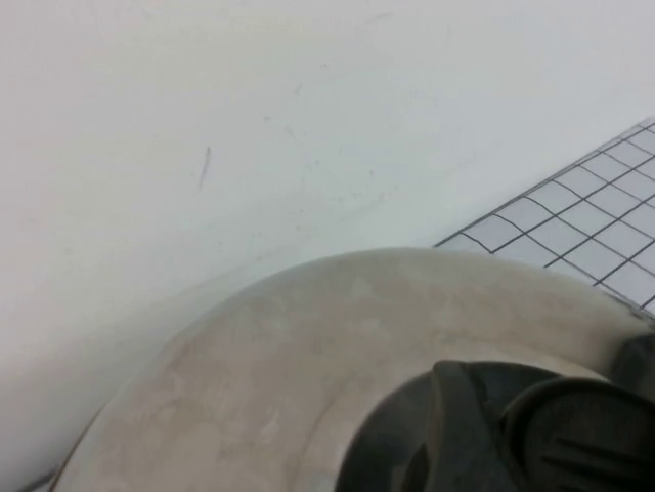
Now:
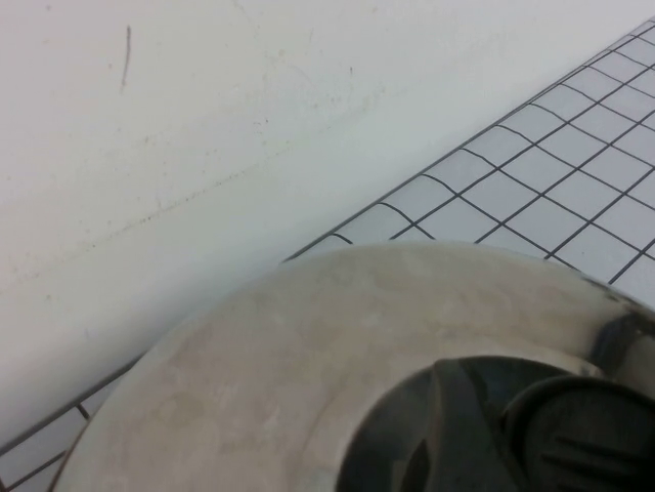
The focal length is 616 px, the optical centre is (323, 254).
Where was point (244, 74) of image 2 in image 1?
[287, 177]
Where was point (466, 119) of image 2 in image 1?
[465, 210]
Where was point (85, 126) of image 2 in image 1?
[168, 215]
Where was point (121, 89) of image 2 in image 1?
[197, 189]
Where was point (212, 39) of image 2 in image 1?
[266, 153]
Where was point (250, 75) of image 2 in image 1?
[292, 178]
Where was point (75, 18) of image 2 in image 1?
[173, 142]
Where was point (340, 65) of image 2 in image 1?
[362, 169]
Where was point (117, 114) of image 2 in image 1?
[192, 207]
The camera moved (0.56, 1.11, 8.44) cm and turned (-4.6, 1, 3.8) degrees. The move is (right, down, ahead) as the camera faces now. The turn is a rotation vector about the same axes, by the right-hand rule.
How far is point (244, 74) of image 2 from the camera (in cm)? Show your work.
Match in image 1: (287, 177)
Lens distortion: small
Without the rotation = (287, 177) rotated by (4.6, -1, -3.8) degrees = (269, 129)
Parallax in y = 129 - 74 = 55 px
Pixels from centre = 129 - 254 = -125 px
Depth = (focal length × move down - pixels from centre × move ahead) / parallax = (616 × 1.11 - (-125) × 8.44) / 55 = (683.76 - (-1055)) / 55 = 1738.76 / 55 = 31.6 cm
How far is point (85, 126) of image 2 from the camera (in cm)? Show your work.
Match in image 1: (168, 215)
Lens distortion: small
Without the rotation = (168, 215) rotated by (4.6, -1, -3.8) degrees = (151, 176)
Parallax in x = 151 - 85 = 66 px
Pixels from centre = 151 - 323 = -172 px
Depth = (focal length × move right - pixels from centre × move ahead) / parallax = (616 × 0.56 - (-172) × 8.44) / 66 = (344.96 - (-1451.68)) / 66 = 1796.64 / 66 = 27.2 cm
